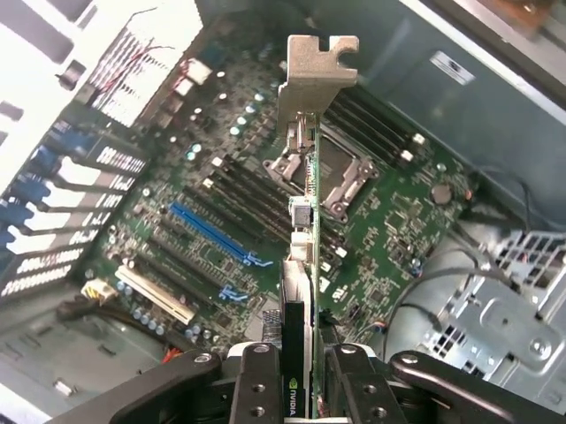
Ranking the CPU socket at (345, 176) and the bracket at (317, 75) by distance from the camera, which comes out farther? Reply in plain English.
The CPU socket is more distant.
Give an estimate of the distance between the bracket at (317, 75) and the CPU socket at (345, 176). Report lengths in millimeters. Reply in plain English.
They're about 240 mm apart.
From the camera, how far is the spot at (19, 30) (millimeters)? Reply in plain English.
The spot at (19, 30) sits about 307 mm away.
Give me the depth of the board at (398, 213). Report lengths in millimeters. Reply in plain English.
The camera is 355 mm from the board at (398, 213).
